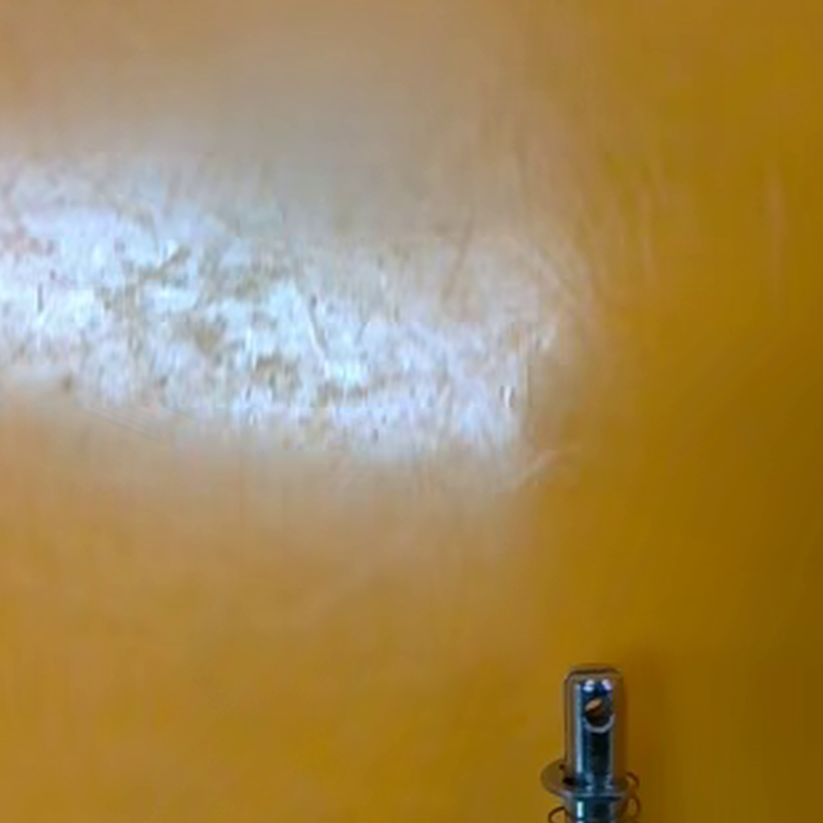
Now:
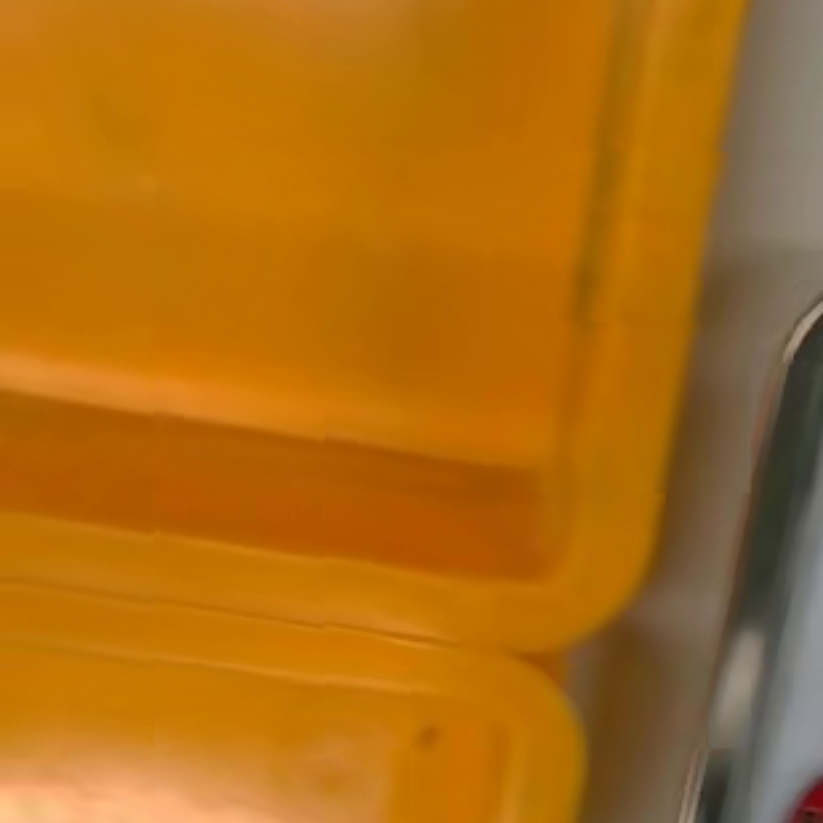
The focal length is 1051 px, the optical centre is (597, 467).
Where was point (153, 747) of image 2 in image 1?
out of view
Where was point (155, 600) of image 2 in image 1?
out of view
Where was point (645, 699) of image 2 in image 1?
out of view
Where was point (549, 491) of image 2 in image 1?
out of view
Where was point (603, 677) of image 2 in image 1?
out of view
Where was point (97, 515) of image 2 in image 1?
out of view
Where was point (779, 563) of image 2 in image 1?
out of view
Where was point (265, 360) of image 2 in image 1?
out of view
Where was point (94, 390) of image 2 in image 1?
out of view
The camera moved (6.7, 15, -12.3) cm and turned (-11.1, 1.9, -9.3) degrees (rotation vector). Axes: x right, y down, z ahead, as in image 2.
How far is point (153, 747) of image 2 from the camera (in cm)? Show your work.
Same point in image 1: out of view, so can't triangulate
Depth by eye: about 30.1 cm
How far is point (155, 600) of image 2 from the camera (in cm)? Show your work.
Same point in image 1: out of view, so can't triangulate
Depth by eye: about 21.9 cm
